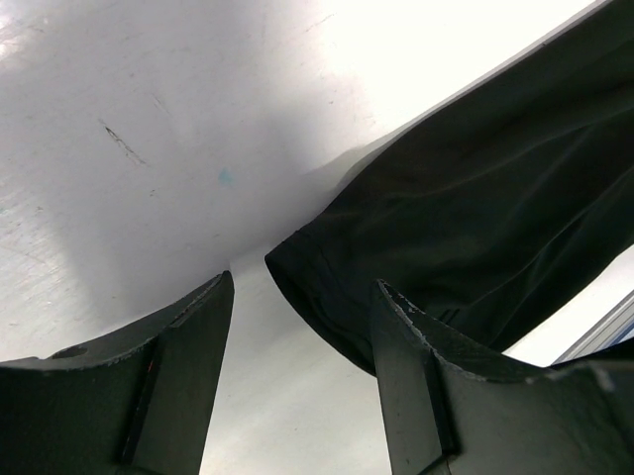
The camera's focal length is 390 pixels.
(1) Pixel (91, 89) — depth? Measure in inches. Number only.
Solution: 4.1
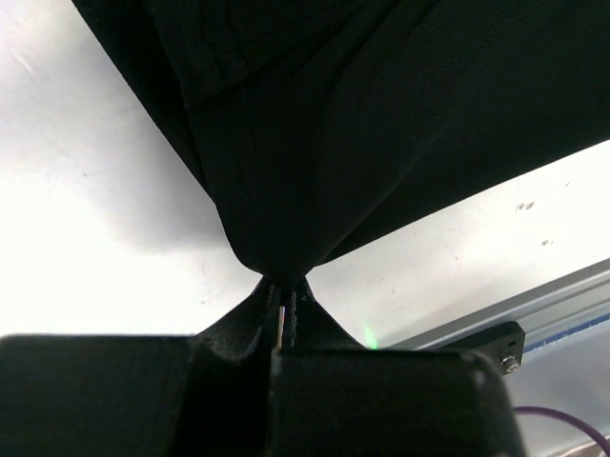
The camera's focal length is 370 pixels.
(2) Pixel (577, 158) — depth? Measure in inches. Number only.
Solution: 6.6
